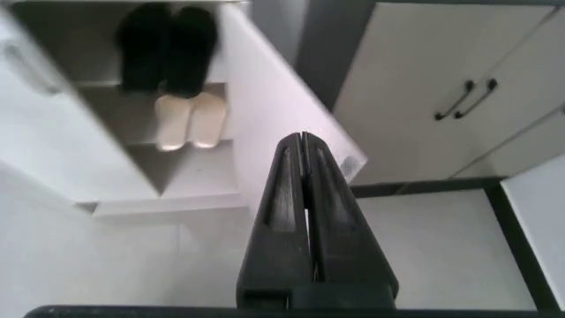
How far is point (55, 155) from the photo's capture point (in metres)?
0.640

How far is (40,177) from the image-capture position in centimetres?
71.8

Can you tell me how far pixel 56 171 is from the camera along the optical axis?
705 mm

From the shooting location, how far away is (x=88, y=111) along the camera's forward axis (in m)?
0.528

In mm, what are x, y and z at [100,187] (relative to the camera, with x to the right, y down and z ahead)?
(-513, 83, 814)

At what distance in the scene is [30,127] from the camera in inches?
21.34

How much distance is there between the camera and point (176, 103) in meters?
0.754

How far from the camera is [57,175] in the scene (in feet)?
2.359

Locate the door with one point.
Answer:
(274, 98)

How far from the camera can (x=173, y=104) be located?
754 millimetres

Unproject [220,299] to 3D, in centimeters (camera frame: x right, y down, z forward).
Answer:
(-20.2, 47.3, 95.7)
